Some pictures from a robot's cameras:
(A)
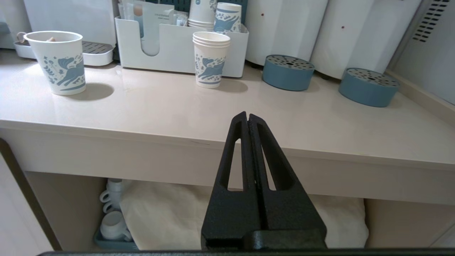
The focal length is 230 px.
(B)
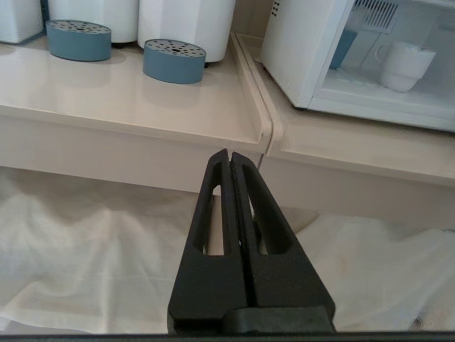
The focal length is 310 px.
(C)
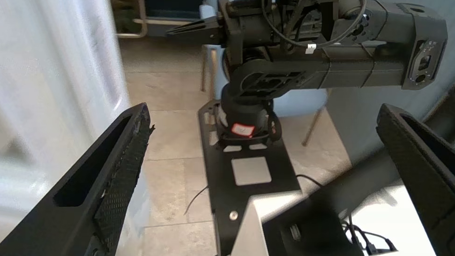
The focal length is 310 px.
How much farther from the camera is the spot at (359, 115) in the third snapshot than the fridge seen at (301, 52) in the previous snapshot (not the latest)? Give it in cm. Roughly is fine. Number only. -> 98
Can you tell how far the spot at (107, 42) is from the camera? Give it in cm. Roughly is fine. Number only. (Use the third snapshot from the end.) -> 57
